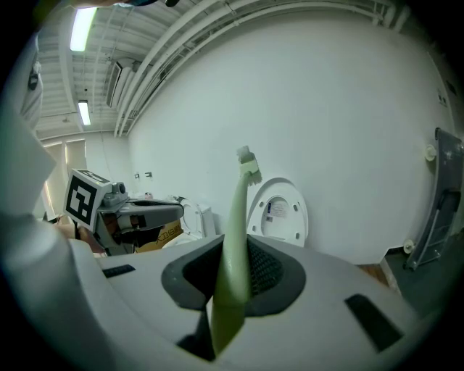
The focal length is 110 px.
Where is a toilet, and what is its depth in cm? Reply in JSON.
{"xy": [278, 214], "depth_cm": 74.3}
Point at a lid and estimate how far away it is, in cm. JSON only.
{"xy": [191, 222], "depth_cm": 107.1}
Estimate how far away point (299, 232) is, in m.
0.593
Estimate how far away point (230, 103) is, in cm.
85.4
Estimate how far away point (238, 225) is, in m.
0.098
